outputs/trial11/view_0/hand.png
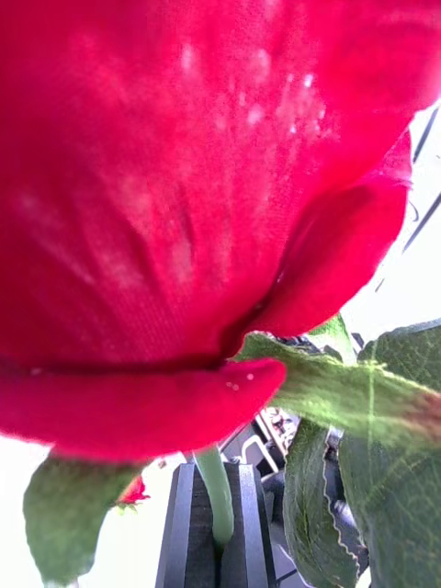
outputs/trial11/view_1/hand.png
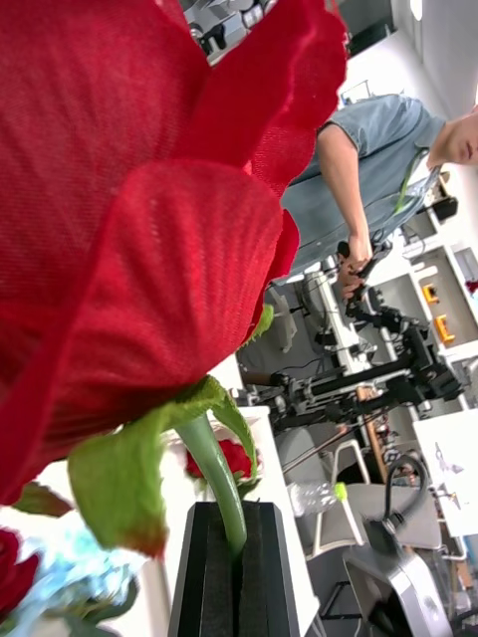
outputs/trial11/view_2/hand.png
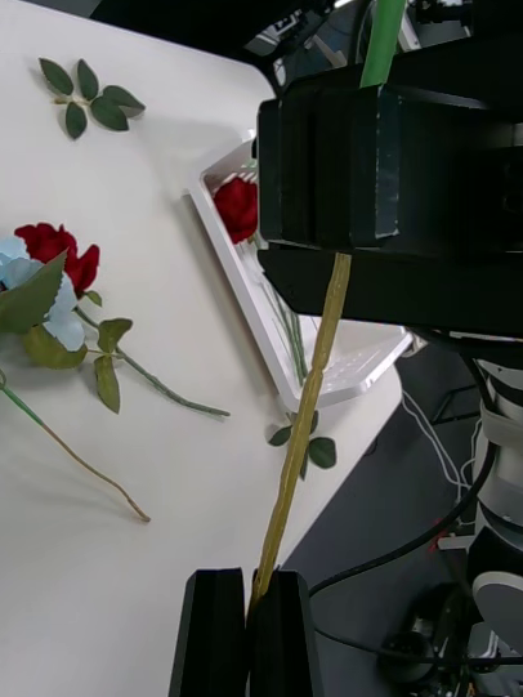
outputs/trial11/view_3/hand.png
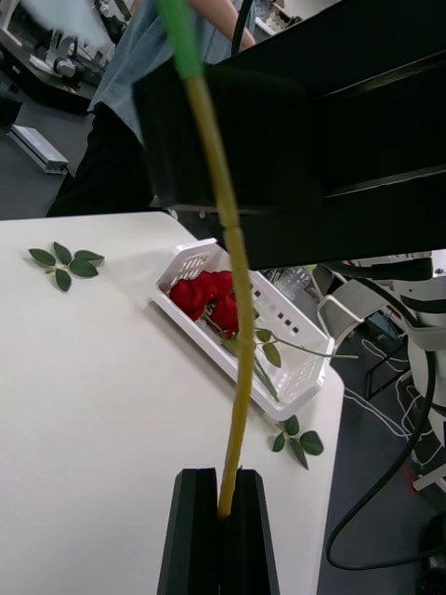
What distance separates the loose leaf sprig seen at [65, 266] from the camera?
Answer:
Approximately 24.7 inches
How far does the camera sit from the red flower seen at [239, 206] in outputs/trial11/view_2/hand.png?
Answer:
Approximately 26.5 inches
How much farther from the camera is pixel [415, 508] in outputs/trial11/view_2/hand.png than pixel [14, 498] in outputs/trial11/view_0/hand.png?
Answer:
84.2 inches
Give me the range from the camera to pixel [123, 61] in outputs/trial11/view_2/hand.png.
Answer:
Approximately 26.1 inches
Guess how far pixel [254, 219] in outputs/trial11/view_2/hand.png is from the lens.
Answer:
Approximately 26.9 inches
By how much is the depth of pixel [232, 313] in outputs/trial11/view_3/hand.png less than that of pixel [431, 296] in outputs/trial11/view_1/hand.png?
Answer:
162.4 inches
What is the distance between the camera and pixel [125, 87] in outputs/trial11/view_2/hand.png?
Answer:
Approximately 25.7 inches
